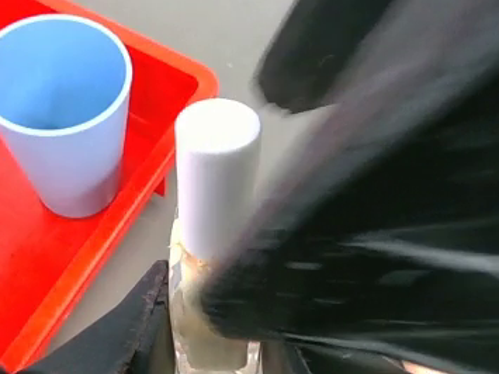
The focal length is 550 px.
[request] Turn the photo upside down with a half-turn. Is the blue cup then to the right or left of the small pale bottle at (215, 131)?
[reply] right
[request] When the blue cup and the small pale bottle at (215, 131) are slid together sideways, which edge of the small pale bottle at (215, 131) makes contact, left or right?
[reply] left
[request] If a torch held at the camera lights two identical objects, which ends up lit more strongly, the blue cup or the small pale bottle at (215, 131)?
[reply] the small pale bottle
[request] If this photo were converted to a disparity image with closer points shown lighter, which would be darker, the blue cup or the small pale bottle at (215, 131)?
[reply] the blue cup
